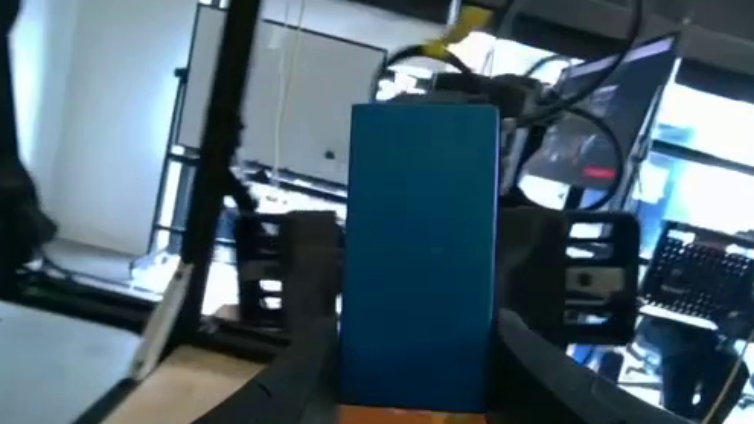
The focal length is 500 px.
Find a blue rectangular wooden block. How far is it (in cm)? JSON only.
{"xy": [422, 250], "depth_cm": 9.4}
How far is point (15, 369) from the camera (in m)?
1.946
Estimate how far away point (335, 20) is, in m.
3.002
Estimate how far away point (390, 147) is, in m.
0.095
